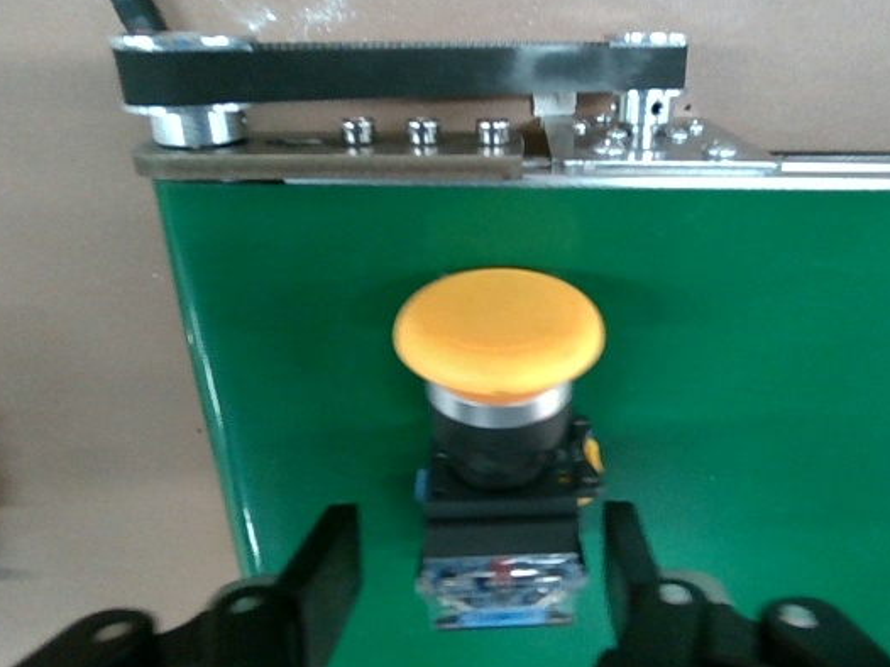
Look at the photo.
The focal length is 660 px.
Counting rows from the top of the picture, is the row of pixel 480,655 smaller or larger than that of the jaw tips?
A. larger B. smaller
A
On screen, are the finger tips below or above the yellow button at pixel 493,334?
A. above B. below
B
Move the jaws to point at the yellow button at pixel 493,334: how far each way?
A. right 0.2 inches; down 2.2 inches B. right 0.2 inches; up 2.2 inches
B
